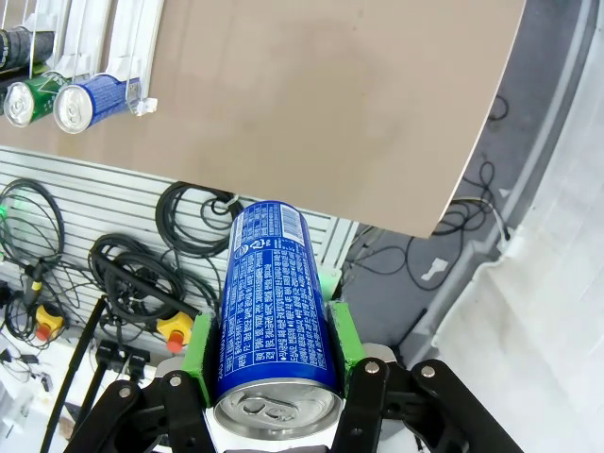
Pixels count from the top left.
1. Quick one: depth of the can at column 273, row 303?
about 13.1 cm
2. Quick one: depth of the surface at column 50, row 41?
about 31.9 cm
3. Quick one: depth of the surface at column 443, row 255?
about 166.1 cm
4. Quick one: depth of the surface at column 143, row 76?
about 38.0 cm
5. Quick one: depth of the surface at column 313, row 364?
about 11.1 cm
6. Quick one: depth of the surface at column 524, row 109?
about 125.5 cm
